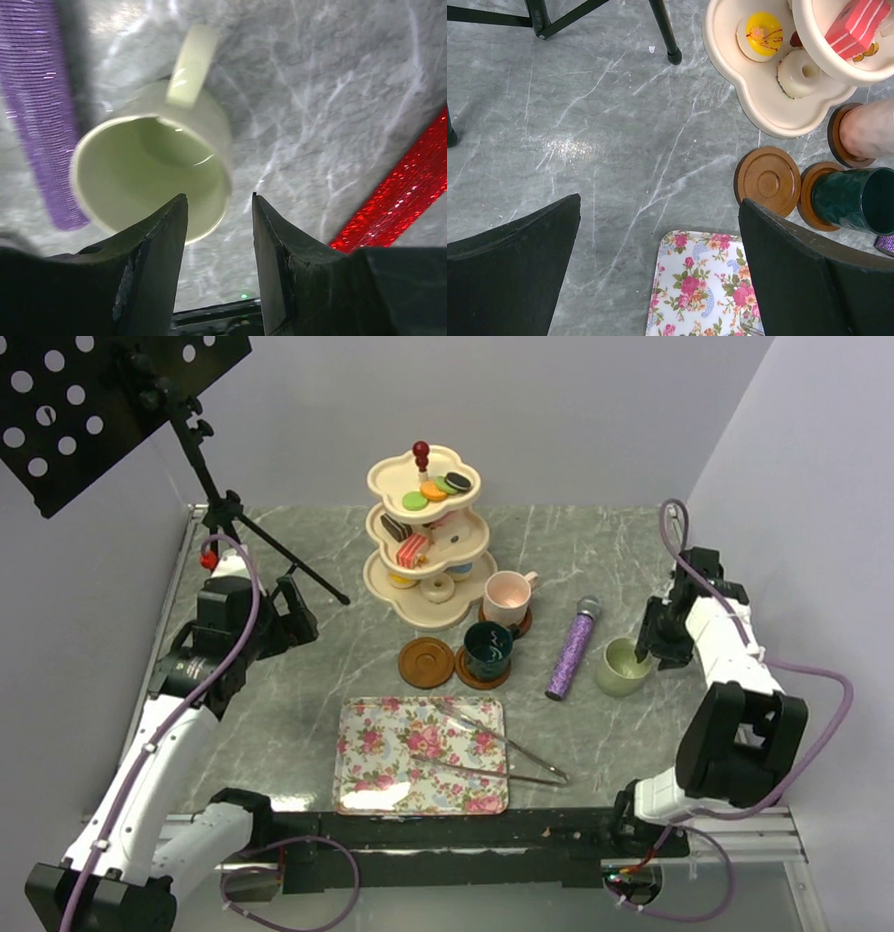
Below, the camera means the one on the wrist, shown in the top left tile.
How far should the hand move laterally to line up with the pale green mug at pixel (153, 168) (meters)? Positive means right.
-0.057

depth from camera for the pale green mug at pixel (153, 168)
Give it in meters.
0.226

